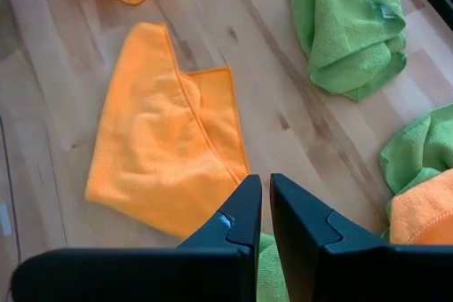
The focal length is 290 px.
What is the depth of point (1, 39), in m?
0.394
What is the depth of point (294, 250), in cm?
7.7
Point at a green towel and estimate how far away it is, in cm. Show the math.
Position in the image: (352, 35)
Edge pixels: (299, 41), (405, 41)
Span in the image = 405 - 299 = 106 px
Real span ≈ 13.5 cm
Depth = focal length × real span / span in the image = 290 × 13.5 / 106 = 36.9 cm
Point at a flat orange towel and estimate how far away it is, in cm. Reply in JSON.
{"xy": [161, 138], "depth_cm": 33.6}
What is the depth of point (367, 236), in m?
0.063
